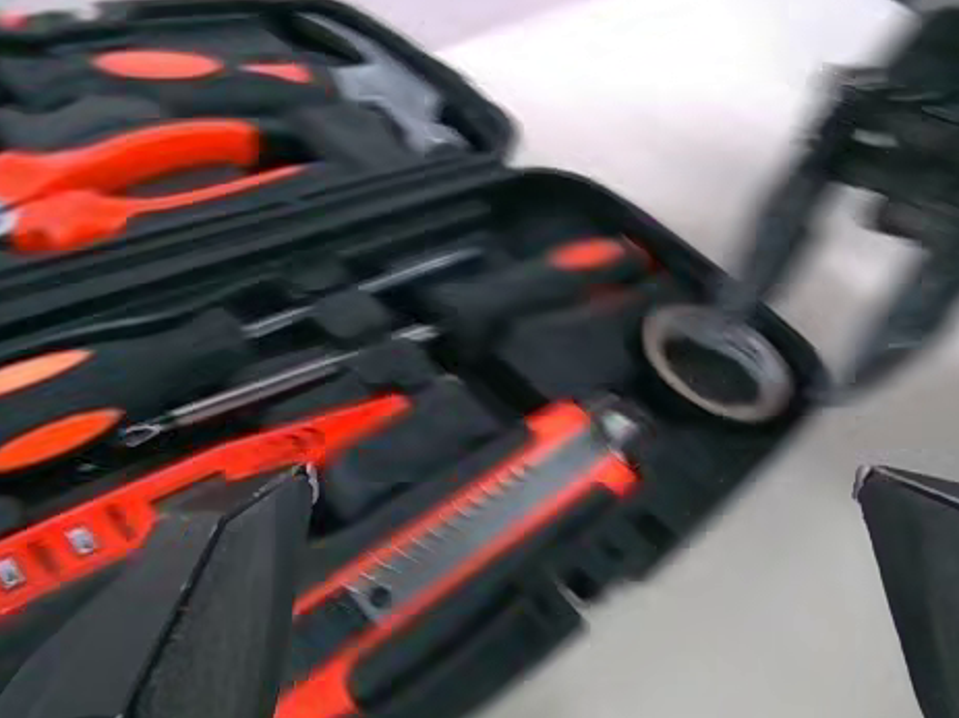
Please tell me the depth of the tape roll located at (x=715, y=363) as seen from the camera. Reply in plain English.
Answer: In this image, the depth of the tape roll located at (x=715, y=363) is roughly 24.2 cm.
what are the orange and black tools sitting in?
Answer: an open black case
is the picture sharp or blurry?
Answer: fairly blurry
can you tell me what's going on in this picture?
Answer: an open black tool case with orange and black tools lies on a pale surface, with dark gripper jaws at the edges of the view and another dark gripper reaching to a ring-shaped item in the case.
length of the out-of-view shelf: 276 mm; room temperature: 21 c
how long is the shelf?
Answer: 276 mm
